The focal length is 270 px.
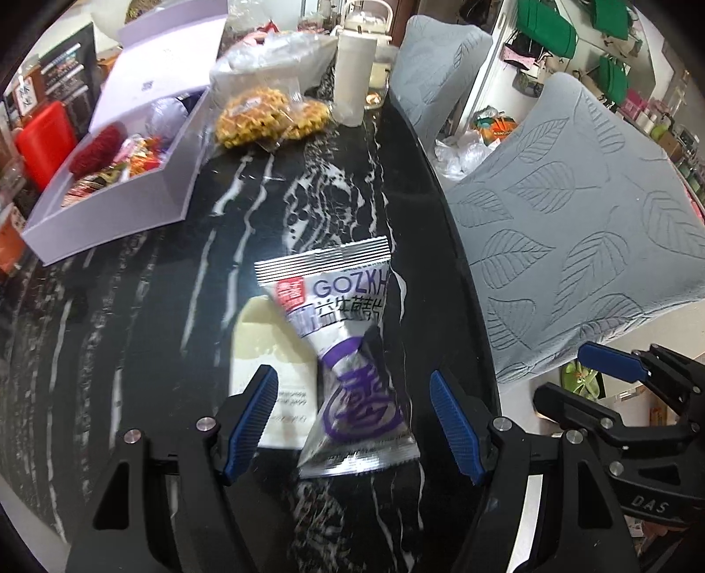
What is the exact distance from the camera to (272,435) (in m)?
0.133

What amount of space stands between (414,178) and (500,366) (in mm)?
292

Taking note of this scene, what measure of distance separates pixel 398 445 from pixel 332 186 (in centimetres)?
21.7

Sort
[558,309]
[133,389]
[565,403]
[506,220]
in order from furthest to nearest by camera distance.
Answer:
[506,220]
[558,309]
[133,389]
[565,403]

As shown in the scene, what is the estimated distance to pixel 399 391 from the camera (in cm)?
15.8

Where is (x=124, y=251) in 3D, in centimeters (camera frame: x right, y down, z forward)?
(-20.6, -4.2, 17.9)

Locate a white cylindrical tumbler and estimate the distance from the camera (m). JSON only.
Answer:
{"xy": [353, 75], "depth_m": 0.241}

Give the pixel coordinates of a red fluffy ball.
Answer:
(95, 148)

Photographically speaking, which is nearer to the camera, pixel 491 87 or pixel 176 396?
pixel 176 396

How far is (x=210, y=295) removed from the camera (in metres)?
0.172

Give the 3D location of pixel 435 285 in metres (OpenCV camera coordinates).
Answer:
(0.064, -0.010, 0.199)

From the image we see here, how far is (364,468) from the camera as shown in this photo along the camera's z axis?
126 mm

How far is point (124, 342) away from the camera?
0.475ft

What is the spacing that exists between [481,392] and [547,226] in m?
0.305

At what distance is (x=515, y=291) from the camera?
0.353 metres

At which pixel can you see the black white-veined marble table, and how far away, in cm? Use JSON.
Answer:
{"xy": [176, 309], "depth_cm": 16.4}

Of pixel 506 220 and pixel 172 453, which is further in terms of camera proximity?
pixel 506 220

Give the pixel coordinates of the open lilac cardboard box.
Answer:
(124,176)

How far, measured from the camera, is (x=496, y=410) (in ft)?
0.527

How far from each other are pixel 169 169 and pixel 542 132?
0.530 m

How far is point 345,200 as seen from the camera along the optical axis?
230 mm

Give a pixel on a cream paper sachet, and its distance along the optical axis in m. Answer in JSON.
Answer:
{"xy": [269, 353], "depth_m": 0.143}
